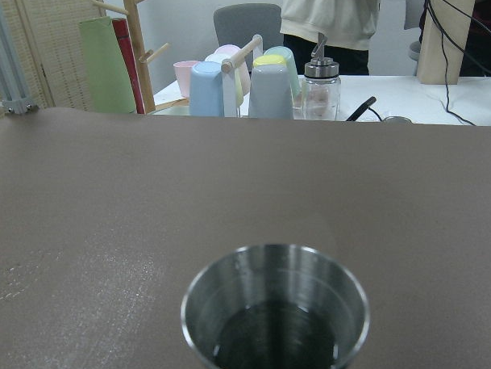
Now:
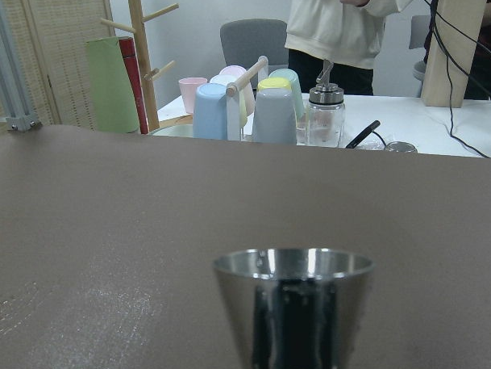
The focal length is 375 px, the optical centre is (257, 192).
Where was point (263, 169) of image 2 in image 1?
[261, 142]
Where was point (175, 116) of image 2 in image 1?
[171, 100]
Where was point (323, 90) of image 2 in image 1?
[318, 64]
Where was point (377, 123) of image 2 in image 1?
[373, 99]
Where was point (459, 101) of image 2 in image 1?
[454, 77]
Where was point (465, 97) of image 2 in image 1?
[461, 74]
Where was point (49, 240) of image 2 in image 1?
[52, 212]
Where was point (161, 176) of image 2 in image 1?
[160, 151]
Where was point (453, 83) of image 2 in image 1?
[448, 59]
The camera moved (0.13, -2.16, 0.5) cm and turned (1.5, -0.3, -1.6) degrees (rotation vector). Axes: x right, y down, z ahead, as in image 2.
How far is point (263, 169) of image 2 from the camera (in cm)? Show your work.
In image 1: (261, 142)
Lens distortion: small
Without the rotation = (261, 142) rotated by (-1.5, 0.3, 1.6) degrees = (264, 152)
Parallax in y = 152 - 169 = -17 px
Pixels from centre = 152 - 192 = -40 px
Depth = (focal length * move down - pixels from centre * move ahead) / parallax = (375 * (-2.16) - (-40) * 0.5) / (-17) = (-810 - (-20)) / (-17) = -790 / (-17) = 46.5 cm
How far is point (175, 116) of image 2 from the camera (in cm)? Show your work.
In image 1: (171, 100)
Lens distortion: small
Without the rotation = (171, 100) rotated by (-1.5, 0.3, 1.6) degrees = (176, 108)
Parallax in y = 108 - 116 = -8 px, too small to triangulate
Estimated depth: about 98.7 cm
